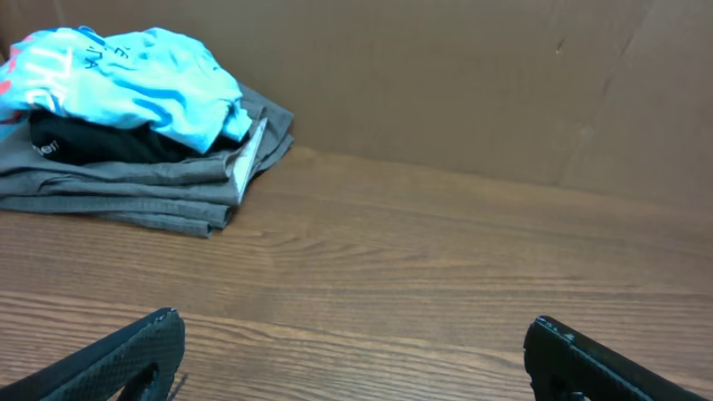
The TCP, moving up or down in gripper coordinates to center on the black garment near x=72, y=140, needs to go 2.7 cm down.
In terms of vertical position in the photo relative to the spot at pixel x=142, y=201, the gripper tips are further down.
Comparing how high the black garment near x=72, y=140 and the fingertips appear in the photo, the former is higher.
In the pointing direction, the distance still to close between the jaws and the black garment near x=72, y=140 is 26.2 cm.
